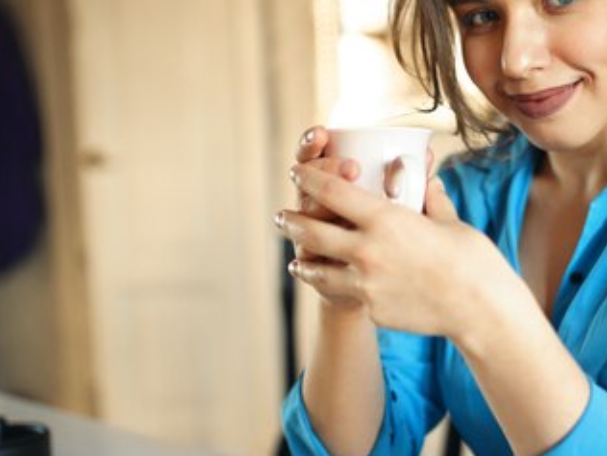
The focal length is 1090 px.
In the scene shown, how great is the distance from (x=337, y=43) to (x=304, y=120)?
0.86 feet

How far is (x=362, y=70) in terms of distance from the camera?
3287mm

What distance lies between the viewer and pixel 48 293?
3.86m

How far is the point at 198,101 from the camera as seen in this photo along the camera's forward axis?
11.5ft

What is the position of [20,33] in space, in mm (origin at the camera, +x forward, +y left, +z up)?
(3790, 956, 657)

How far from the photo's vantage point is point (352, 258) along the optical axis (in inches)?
27.6

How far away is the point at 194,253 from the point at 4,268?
2.15ft

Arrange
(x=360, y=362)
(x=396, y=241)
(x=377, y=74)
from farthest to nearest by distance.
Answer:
(x=377, y=74) → (x=360, y=362) → (x=396, y=241)

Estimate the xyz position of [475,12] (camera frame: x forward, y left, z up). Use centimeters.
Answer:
(105, -17, 21)

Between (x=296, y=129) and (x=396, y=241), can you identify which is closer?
(x=396, y=241)

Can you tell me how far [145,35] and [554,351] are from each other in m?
2.94

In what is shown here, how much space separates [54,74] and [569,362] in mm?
3226

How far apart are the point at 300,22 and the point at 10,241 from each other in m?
1.21

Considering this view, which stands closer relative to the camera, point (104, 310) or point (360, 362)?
point (360, 362)

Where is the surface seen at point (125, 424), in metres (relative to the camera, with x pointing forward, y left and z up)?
(3.54, 0.57, -0.63)

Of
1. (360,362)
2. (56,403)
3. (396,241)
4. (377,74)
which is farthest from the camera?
(56,403)

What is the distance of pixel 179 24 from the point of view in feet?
11.4

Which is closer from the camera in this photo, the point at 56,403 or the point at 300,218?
the point at 300,218

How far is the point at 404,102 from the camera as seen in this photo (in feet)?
10.3

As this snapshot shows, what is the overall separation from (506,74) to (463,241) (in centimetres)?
37

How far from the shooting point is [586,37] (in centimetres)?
100

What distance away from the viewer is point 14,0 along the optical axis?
3.82m

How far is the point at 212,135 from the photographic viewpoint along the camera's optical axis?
3496mm
